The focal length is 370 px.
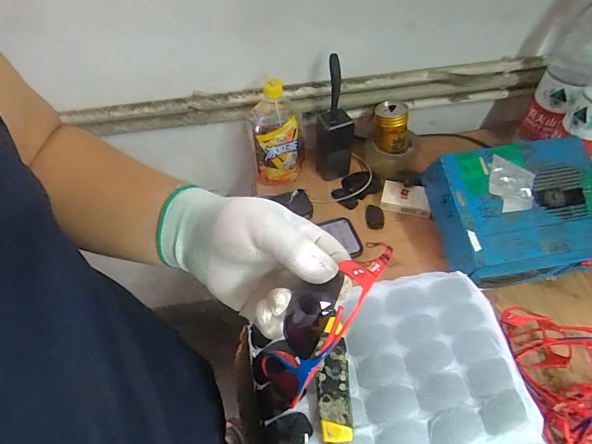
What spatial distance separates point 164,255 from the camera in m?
0.294

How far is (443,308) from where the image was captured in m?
0.453

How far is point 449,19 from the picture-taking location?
606 millimetres

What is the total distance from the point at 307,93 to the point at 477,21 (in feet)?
0.999

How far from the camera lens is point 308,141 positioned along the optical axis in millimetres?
683

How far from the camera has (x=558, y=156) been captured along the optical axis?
56.8 cm

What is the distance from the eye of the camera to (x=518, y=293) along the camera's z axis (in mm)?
577

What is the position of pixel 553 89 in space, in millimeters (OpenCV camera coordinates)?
(467, -240, 672)

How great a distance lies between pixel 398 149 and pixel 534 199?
250 millimetres

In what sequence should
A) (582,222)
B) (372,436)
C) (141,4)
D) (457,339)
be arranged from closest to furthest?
(372,436)
(457,339)
(582,222)
(141,4)

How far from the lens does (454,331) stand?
437mm

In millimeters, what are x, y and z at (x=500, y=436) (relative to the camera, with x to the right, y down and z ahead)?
(205, 215, 372)

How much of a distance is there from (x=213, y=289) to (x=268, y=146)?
0.394 m

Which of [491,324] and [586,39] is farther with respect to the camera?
[586,39]

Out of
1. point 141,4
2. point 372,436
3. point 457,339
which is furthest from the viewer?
point 141,4

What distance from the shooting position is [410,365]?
1.364 ft

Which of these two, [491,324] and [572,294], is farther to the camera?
[572,294]

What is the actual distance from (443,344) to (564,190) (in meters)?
0.328

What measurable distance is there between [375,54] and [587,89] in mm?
390

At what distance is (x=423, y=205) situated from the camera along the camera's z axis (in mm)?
665

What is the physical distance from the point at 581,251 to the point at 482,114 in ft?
1.291

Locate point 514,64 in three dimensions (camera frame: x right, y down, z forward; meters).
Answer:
(0.419, -0.303, 0.713)

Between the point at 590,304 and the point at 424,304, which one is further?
the point at 590,304
